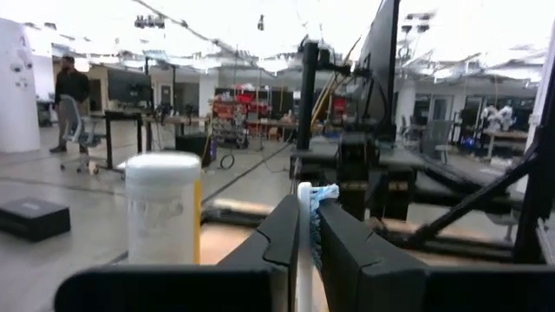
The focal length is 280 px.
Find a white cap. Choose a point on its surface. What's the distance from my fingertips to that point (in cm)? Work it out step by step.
Where the fingertips would meet: pixel (306, 207), depth: about 11.0 cm
White cap: pixel (160, 172), depth: about 38.3 cm
Ahead = object depth - fingertip depth = 38.3 - 11.0 = 27.3 cm
Right of the fingertips: about -17.3 cm
Down from the fingertips: about -0.1 cm
Distance = sqrt(ahead^2 + right^2 + down^2) = sqrt(27.3^2 + (-17.3)^2 + (-0.1)^2) = 32.3 cm
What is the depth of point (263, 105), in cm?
533.6
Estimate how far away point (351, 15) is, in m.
4.454
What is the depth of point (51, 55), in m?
4.975
